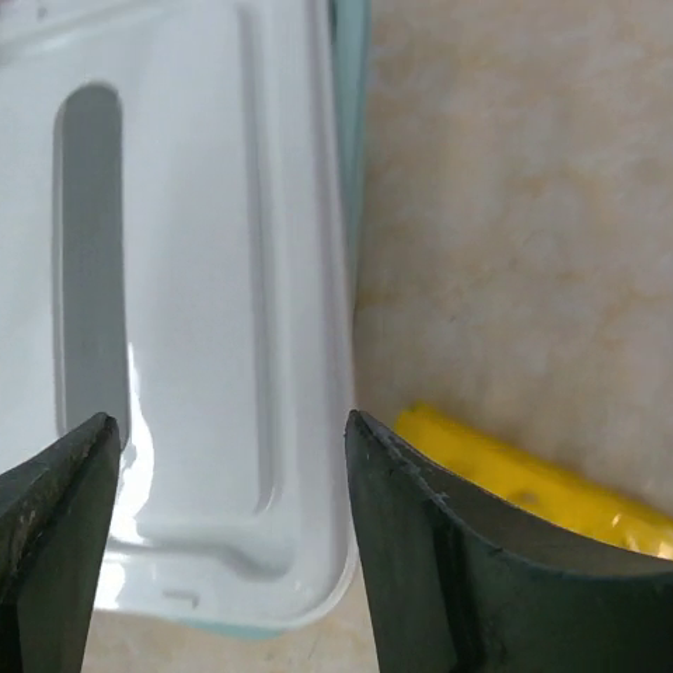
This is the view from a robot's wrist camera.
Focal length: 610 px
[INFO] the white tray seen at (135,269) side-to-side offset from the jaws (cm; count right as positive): -4.2
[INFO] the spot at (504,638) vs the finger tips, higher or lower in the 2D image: lower
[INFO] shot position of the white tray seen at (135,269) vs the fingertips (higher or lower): higher
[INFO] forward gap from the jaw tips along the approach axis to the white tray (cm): 10.3
